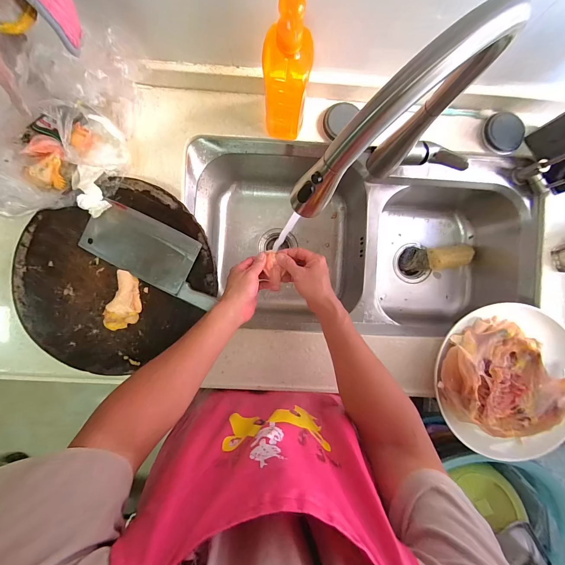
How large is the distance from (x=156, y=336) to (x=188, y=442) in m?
0.235

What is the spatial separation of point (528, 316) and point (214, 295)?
645 millimetres

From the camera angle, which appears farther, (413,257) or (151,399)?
(413,257)

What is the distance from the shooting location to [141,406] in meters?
0.343

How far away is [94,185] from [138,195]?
0.243 feet

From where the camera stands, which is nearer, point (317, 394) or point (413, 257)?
point (317, 394)

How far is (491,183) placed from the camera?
1.935 ft

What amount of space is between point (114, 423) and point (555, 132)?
86.6 cm

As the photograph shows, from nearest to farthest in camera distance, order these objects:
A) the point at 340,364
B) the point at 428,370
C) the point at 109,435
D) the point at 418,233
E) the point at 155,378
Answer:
the point at 109,435 < the point at 155,378 < the point at 340,364 < the point at 428,370 < the point at 418,233

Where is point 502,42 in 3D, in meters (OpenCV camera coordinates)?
(0.218, -0.237, 0.282)

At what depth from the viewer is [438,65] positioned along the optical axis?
0.702 ft

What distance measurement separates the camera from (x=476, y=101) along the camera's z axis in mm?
580

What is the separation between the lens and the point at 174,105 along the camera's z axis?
57.3cm

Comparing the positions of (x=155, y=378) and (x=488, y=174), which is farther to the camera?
(x=488, y=174)

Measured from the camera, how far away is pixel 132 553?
19.6 centimetres

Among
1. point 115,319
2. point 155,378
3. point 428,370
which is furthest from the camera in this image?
point 428,370

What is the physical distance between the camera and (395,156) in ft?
1.719

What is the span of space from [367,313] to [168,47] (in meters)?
0.654

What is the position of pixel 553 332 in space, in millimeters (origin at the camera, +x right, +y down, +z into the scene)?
(539, 99, 567)

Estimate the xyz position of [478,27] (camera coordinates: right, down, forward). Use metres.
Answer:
(0.143, -0.186, 0.208)

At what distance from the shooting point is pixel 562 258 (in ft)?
1.986

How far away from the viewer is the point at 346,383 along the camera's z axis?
1.442 feet

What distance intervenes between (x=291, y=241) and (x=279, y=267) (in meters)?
0.302
